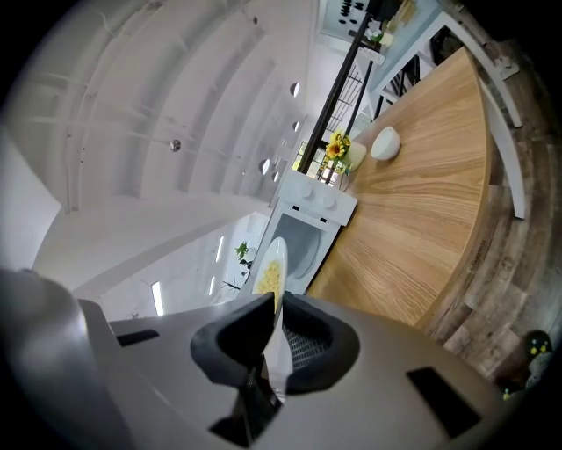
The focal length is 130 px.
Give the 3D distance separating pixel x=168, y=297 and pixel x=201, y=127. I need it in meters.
4.67 m
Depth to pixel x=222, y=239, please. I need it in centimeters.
472 cm
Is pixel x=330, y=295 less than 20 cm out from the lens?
No
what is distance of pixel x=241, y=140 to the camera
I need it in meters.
3.67 m
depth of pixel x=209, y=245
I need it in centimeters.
419 cm
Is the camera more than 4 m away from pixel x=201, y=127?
No
